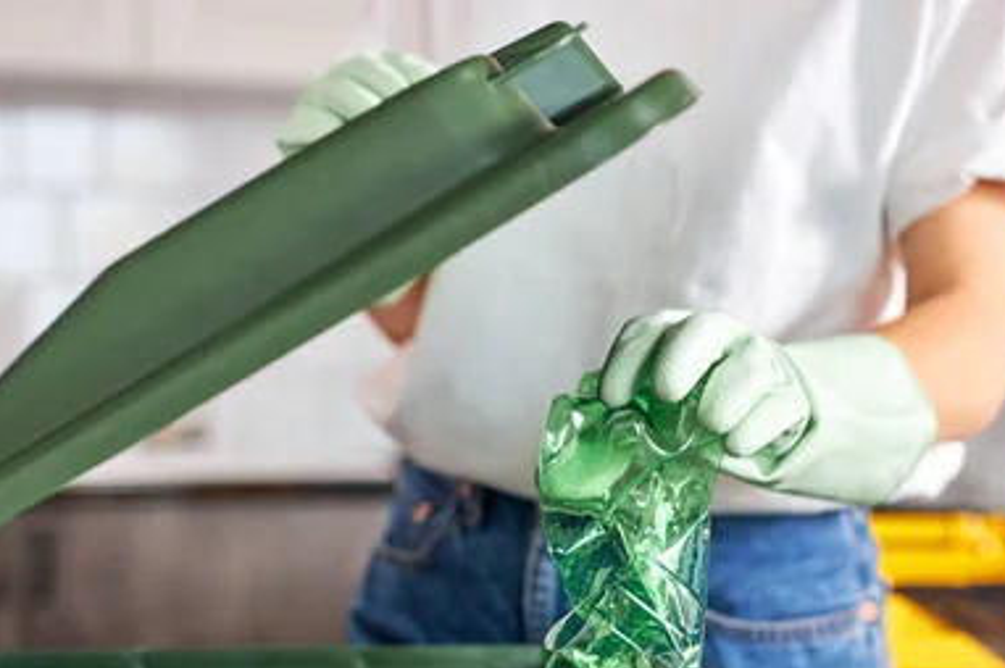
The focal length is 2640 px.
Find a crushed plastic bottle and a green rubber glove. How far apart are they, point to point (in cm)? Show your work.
Crushed plastic bottle: pixel (619, 579), depth ≈ 149.8 cm
Green rubber glove: pixel (785, 403), depth ≈ 148.5 cm
Offset in the image plane ≈ 13.5 cm
Depth offset = 149.8 - 148.5 = 1.3 cm
Total distance = sqrt(offset in the image plane^2 + depth offset^2) = sqrt(13.5^2 + 1.3^2) = 13.6 cm
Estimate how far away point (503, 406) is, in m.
1.868
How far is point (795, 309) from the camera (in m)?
1.826
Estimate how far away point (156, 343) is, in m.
1.391
